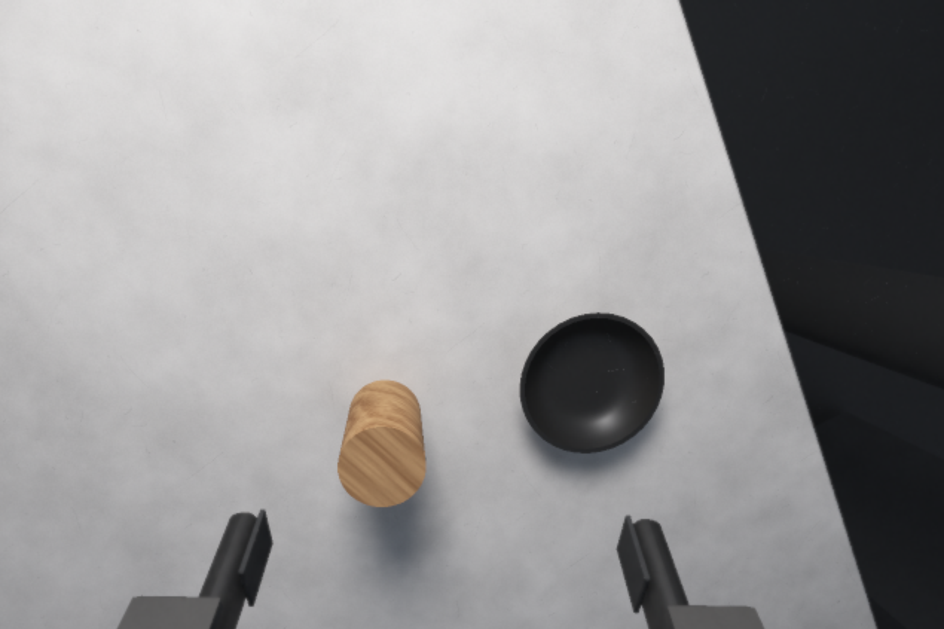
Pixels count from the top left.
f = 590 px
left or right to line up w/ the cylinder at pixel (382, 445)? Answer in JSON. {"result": "left"}
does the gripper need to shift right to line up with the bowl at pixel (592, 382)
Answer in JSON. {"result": true}
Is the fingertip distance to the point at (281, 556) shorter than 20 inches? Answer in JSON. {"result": true}
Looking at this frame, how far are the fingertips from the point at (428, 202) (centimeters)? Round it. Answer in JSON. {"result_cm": 22}
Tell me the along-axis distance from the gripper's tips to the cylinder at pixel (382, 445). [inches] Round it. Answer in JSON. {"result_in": 4}
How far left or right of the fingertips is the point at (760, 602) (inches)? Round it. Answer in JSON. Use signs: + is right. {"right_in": 9}
